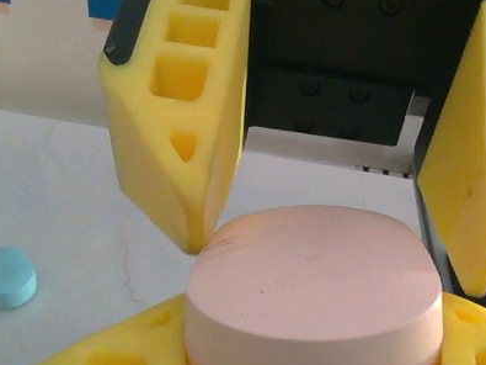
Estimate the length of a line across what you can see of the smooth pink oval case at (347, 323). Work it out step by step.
Real size: about 3.8 cm
Opposite edges: (185, 323), (442, 323)
Size in the image = 442 - 185 = 257 px
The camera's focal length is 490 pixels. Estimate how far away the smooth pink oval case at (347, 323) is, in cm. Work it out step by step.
Depth = focal length * real size / size in the image = 490 * 3.8 / 257 = 7.2 cm
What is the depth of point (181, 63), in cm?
9.7
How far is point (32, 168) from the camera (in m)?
0.576
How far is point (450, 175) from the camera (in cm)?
11.5
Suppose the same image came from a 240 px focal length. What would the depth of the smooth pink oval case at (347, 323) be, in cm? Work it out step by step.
Depth = focal length * real size / size in the image = 240 * 3.8 / 257 = 3.5 cm
